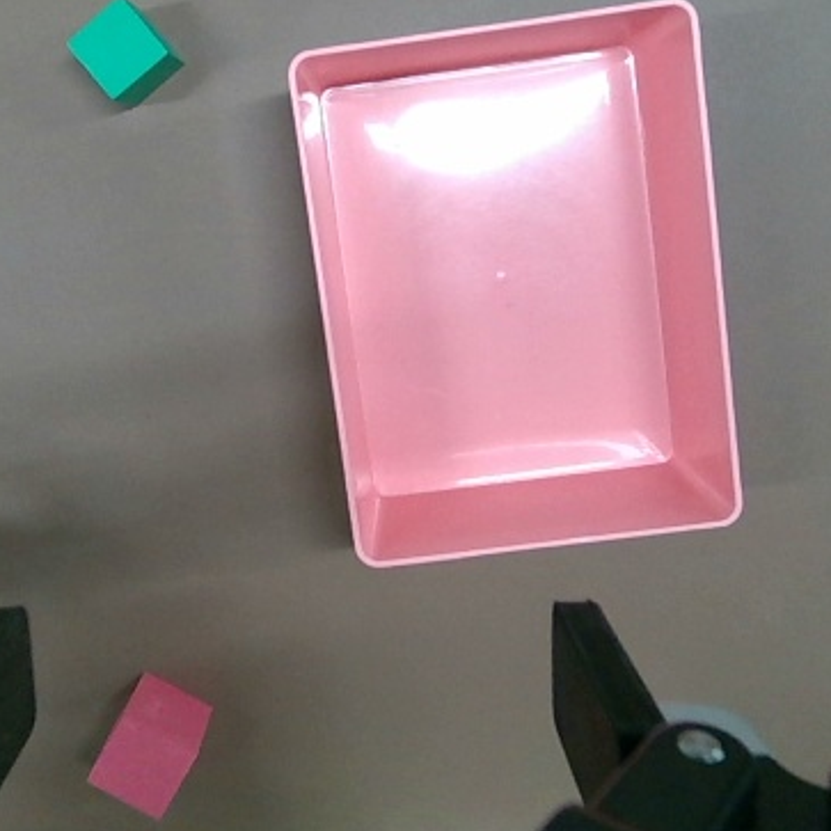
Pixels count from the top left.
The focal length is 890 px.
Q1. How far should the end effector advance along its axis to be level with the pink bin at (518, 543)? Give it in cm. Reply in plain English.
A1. Along the tool axis, the pink bin at (518, 543) sits beyond the tool tip by 38.3 centimetres.

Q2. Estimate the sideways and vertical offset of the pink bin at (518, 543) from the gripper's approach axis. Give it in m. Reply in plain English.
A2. Aligning the claw with the pink bin at (518, 543) in the gripper's own frame takes 0.121 metres right and 0.144 metres down.

